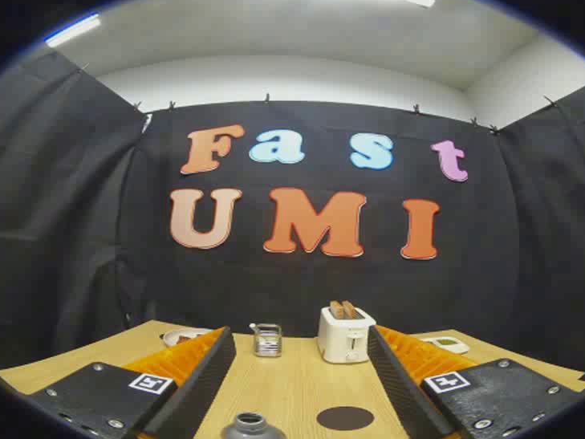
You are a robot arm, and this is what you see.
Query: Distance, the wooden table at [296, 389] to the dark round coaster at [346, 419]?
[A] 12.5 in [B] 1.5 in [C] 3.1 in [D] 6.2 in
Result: [D] 6.2 in
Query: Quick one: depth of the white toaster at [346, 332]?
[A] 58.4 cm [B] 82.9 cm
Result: [A] 58.4 cm
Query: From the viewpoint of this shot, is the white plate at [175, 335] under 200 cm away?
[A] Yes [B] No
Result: [A] Yes
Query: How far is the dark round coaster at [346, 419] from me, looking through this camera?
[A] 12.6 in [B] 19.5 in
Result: [A] 12.6 in
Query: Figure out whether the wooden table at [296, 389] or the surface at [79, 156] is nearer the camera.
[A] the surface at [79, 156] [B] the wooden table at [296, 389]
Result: [B] the wooden table at [296, 389]
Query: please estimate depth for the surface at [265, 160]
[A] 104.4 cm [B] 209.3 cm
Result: [A] 104.4 cm
